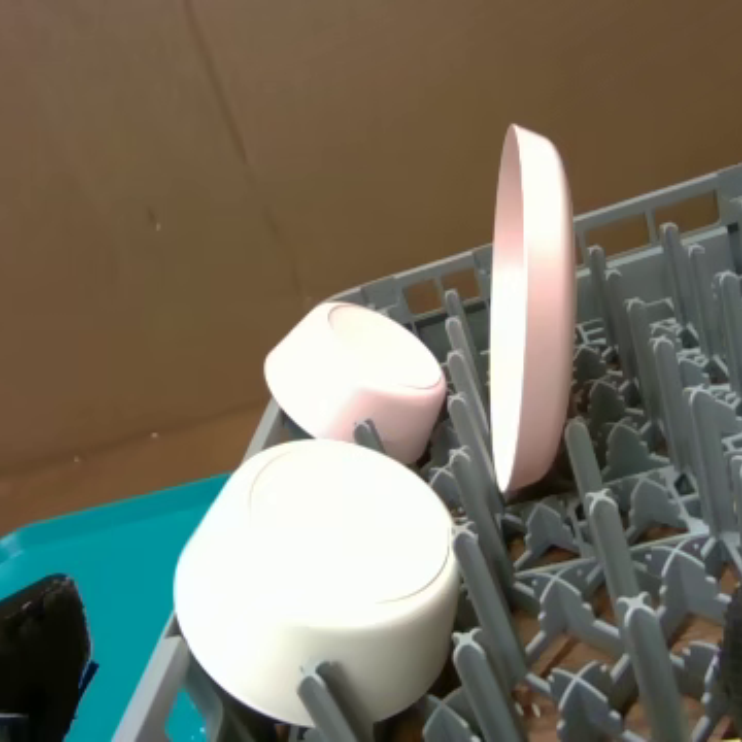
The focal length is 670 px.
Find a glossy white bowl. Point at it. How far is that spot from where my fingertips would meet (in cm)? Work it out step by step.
Where the fingertips would meet: pixel (400, 613), depth ≈ 9.5 cm
Glossy white bowl: pixel (318, 569), depth ≈ 23.4 cm
Ahead = object depth - fingertip depth = 23.4 - 9.5 = 13.9 cm
Right of the fingertips ≈ -2.9 cm
Down from the fingertips ≈ 3.6 cm
Straight-line distance = sqrt(ahead^2 + right^2 + down^2) = sqrt(13.9^2 + (-2.9)^2 + 3.6^2) = 14.6 cm
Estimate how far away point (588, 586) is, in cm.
31.1
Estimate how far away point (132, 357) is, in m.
0.66
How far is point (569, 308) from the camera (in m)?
0.27
